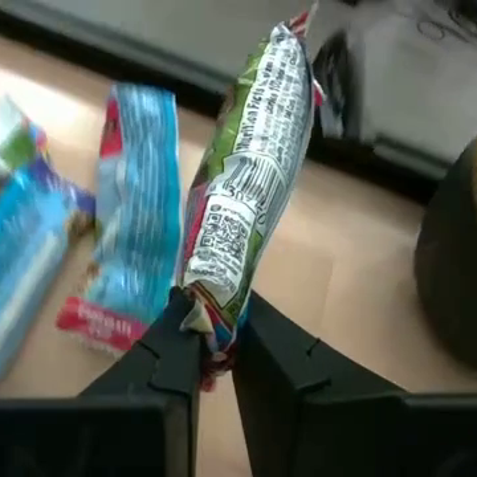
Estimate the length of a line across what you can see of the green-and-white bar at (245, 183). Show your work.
Actual size ≈ 2.3 cm
Edges: (199, 167), (288, 199)
Size in pixels = √((288 − 199)² + (199 − 167)²) = 95 px
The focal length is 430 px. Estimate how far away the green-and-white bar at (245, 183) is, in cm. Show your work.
Distance from the camera = focal length × actual size ÷ size in pixels = 430 × 2.3 ÷ 95 = 10.4 cm
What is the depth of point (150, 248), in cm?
15.1
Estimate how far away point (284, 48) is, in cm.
13.7
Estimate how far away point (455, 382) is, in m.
0.160
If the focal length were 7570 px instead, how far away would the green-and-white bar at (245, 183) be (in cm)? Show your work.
Distance from the camera = focal length × actual size ÷ size in pixels = 7570 × 2.3 ÷ 95 = 183.3 cm
